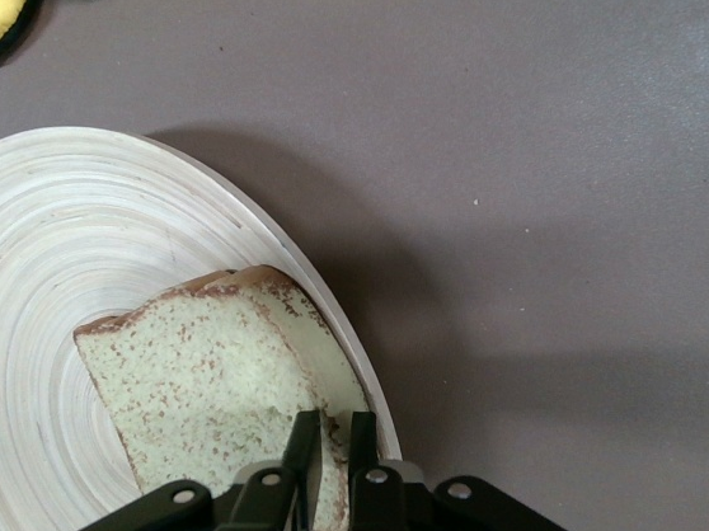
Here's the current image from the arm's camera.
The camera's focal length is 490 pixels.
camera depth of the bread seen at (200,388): 16.8cm
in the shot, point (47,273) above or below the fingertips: above
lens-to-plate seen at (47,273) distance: 23.8cm
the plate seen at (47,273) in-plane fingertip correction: 14.4cm left and 4.5cm up
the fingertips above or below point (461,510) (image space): above
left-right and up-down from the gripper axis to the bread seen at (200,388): 4.6cm left and 1.6cm up
